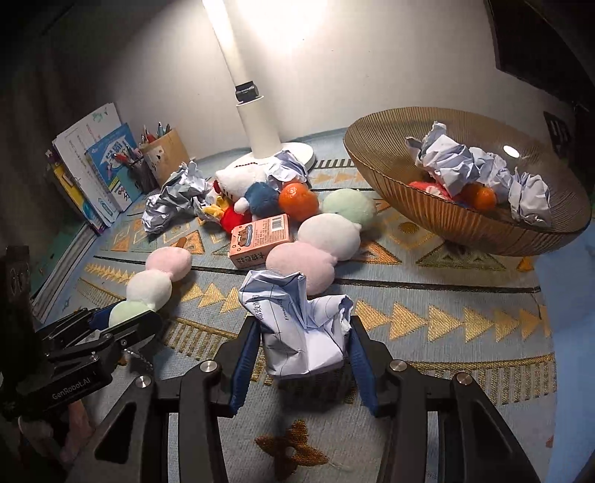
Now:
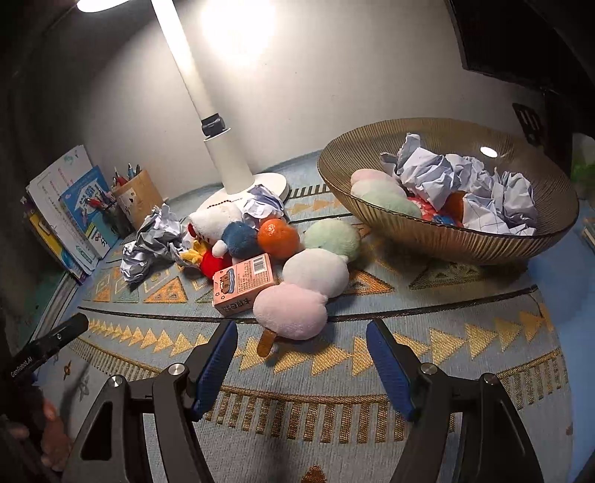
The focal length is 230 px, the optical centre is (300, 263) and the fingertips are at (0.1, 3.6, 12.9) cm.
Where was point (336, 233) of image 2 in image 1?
[353, 203]
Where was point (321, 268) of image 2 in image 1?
[334, 232]
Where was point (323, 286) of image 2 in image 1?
[334, 248]
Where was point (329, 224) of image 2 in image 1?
[348, 194]
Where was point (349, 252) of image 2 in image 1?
[363, 221]
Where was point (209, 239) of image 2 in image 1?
[232, 196]
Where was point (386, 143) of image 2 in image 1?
[414, 128]
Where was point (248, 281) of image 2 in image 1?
[265, 237]
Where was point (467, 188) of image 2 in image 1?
[486, 182]
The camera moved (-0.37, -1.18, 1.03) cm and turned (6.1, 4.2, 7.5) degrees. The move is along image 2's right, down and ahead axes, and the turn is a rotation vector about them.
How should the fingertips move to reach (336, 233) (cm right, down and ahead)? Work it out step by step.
In image 1: (353, 203)
Lens distortion: too large to triangulate
Depth by eye ≈ 18.3 cm
Right of the camera = (x − centre x) × depth / focal length = (336 − 300) × 18.3 / 230 = 2.9 cm
Down from the camera = (y − centre y) × depth / focal length = (233 − 263) × 18.3 / 230 = -2.4 cm
Offset = (right, down, depth) − fingertips = (2.9, -2.4, 18.3) − (0.1, 3.6, 12.9) = (2.8, -6.0, 5.4) cm
Would closing now pinch that exact spot? no
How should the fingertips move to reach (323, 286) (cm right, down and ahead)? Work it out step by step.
In image 1: (334, 248)
Lens distortion: small
Corrected for the turn = (334, 248) rotated by (-6.1, -4.2, -7.5) degrees = (316, 269)
Parallax in y = 269 − 286 = -17 px
Pixels from centre = 269 − 263 = 6 px
Depth = (focal length × move down − pixels from centre × move ahead) / parallax = (230 × (-1.18) − 6 × 1.03) / (-17) = (-271.4 − 6.18) / (-17) = -277.58 / (-17) = 16.3 cm
Right of the camera = (x − centre x) × depth / focal length = (323 − 300) × 16.3 / 230 = 1.6 cm
Down from the camera = (y − centre y) × depth / focal length = (286 − 263) × 16.3 / 230 = 1.6 cm
Offset = (right, down, depth) − fingertips = (1.6, 1.6, 16.3) − (0.1, 3.6, 12.9) = (1.5, -2.0, 3.4) cm
Would closing now pinch that exact spot? no
